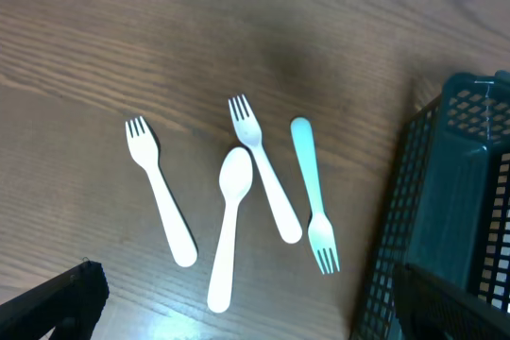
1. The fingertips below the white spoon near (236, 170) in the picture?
Yes.
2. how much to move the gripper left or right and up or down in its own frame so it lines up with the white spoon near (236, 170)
In the gripper's own frame, pointing the fingers straight at the white spoon near (236, 170) calls for a shift of 0.8cm left and 6.5cm down.
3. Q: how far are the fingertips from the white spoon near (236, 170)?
The straight-line distance between the gripper tips and the white spoon near (236, 170) is 21.8cm.
